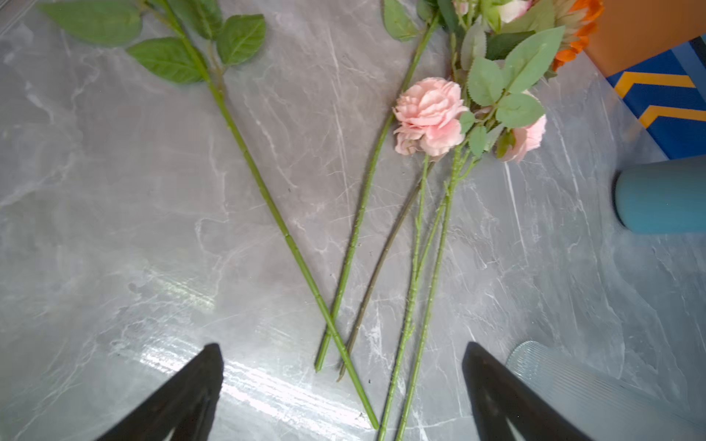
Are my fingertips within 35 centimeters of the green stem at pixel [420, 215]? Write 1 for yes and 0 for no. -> 1
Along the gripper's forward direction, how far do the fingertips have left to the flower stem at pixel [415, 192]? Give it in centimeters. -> 17.2 centimeters
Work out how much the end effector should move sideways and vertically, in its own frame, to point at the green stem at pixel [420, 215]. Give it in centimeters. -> 7.9 centimeters to the right, 2.2 centimeters down
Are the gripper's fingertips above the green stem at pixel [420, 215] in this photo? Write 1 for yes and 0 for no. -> 0
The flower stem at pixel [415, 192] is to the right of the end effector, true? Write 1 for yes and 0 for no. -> 1
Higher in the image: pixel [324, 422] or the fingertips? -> the fingertips
